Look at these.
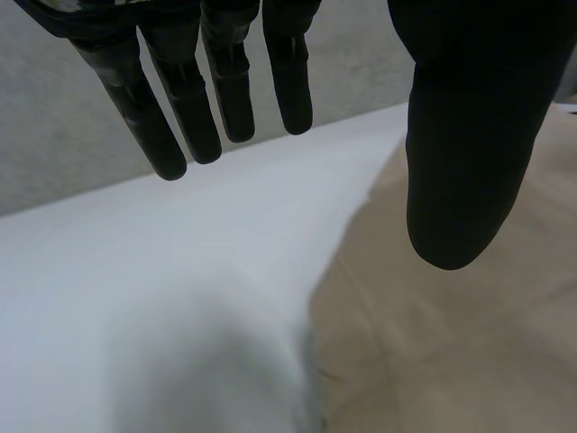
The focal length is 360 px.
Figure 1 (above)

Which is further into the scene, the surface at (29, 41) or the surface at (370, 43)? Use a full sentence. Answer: Between the surface at (29, 41) and the surface at (370, 43), the object deeper in the scene is the surface at (370, 43).
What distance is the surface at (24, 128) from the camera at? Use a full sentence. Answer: The distance from the camera to the surface at (24, 128) is 0.55 metres.
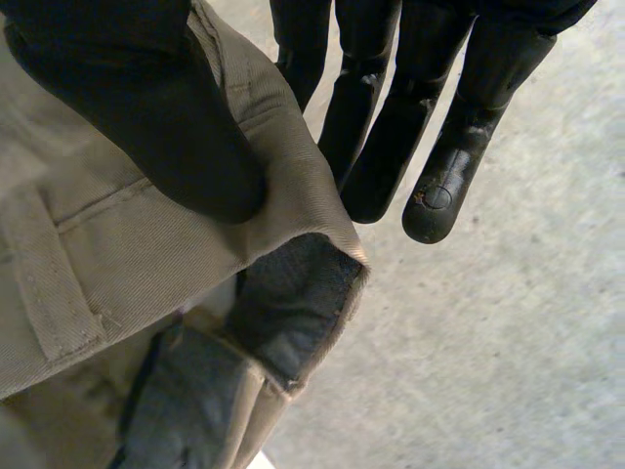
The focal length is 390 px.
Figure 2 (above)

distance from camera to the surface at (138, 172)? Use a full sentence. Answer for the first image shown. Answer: The surface at (138, 172) is at a depth of 0.65 metres.
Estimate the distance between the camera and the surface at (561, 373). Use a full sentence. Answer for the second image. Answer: The camera depth at the surface at (561, 373) is 0.68 metres.
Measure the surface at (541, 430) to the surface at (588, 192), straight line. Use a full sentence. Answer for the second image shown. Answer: The 3D distance between the surface at (541, 430) and the surface at (588, 192) comes to 0.43 metres.
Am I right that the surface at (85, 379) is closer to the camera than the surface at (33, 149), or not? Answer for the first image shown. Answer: yes
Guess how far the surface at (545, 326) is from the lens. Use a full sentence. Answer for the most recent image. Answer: As far as I can tell, the surface at (545, 326) is 0.68 metres from the camera.
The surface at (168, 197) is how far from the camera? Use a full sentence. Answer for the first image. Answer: The camera depth at the surface at (168, 197) is 0.52 metres.
